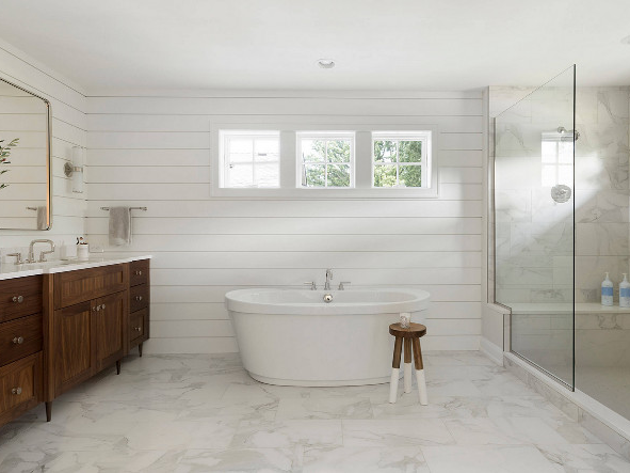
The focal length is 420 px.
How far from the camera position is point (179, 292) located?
12.3 ft

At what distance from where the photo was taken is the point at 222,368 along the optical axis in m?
3.37

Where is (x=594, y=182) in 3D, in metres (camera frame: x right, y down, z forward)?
(2.42, -0.47, 3.55)

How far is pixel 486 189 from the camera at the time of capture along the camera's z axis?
364cm

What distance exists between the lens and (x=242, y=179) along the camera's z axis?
12.8ft

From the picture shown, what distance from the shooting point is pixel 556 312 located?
2.71m

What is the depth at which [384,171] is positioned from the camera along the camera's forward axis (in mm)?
3865

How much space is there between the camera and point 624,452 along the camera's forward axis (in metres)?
1.96

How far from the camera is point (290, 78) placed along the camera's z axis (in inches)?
136

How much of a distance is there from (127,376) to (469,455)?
247 centimetres

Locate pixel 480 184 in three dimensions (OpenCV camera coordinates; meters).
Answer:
(1.48, -0.47, 3.71)

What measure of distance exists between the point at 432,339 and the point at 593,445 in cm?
170

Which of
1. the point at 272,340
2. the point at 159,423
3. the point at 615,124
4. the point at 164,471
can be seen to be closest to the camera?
the point at 164,471

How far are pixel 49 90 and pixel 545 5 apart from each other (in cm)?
348

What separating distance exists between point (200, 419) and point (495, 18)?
2941 millimetres

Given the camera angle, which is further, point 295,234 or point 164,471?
point 295,234

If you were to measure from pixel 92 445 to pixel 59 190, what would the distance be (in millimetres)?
2065

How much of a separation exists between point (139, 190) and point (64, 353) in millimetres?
1631

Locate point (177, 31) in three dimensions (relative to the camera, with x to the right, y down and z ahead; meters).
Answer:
(-0.87, -1.30, 2.70)

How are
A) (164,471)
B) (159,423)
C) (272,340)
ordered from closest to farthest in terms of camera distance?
(164,471) < (159,423) < (272,340)

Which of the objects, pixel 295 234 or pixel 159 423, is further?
pixel 295 234

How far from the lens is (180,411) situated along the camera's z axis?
2.58 metres

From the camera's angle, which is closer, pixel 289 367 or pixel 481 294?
pixel 289 367
